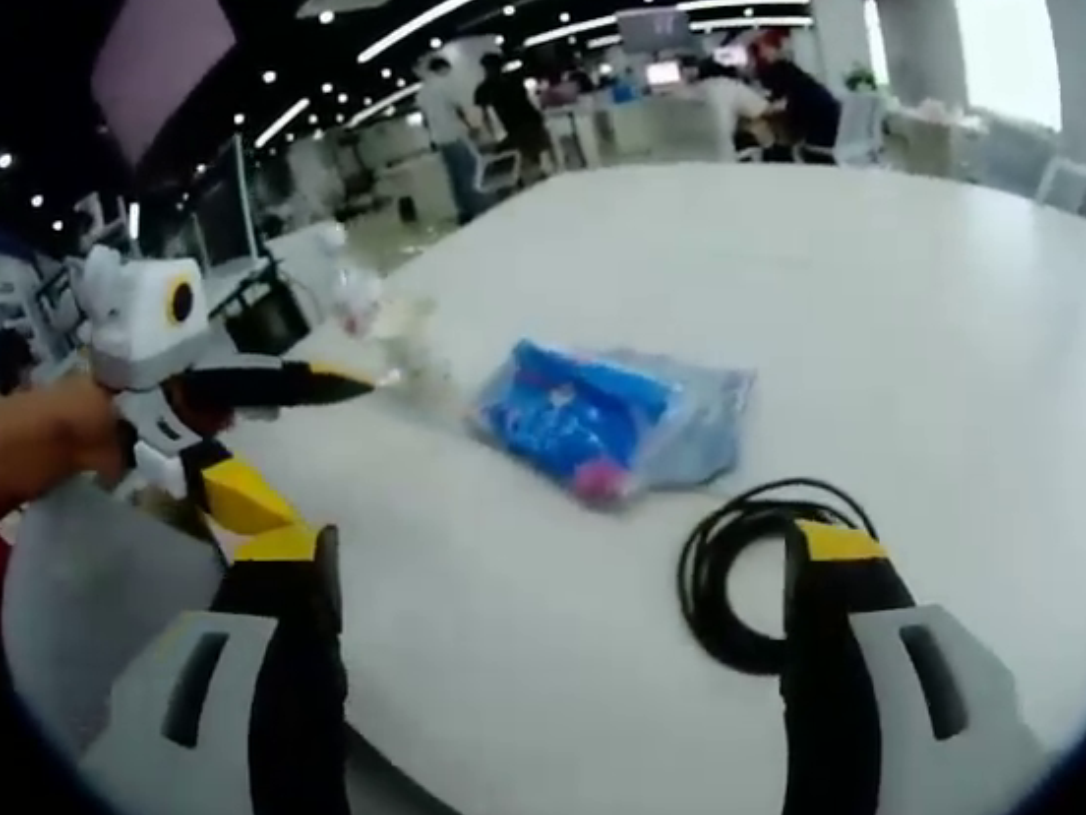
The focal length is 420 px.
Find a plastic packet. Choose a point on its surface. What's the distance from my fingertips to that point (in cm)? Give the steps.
Where the fingertips would meet: at (591, 519), depth ≈ 12.8 cm
Plastic packet: at (581, 416), depth ≈ 28.1 cm
Ahead = object depth − fingertip depth = 28.1 − 12.8 = 15.3 cm
Right of the fingertips ≈ 0.6 cm
Down from the fingertips ≈ -1.0 cm
Straight-line distance = √(ahead² + right² + down²) = √(15.3² + 0.6² + (-1.0)²) = 15.3 cm
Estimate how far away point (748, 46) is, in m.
3.815
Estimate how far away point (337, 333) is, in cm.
59.4
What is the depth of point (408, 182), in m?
4.490
